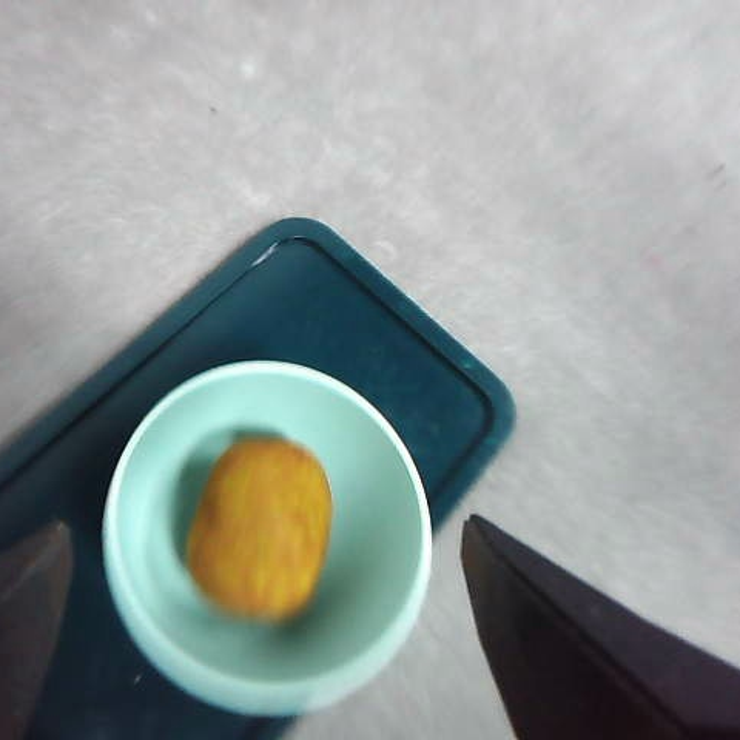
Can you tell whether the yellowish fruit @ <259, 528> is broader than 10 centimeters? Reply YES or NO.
NO.
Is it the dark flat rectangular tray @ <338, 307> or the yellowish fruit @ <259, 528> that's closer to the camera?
yellowish fruit
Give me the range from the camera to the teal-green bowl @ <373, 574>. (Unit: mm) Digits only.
280
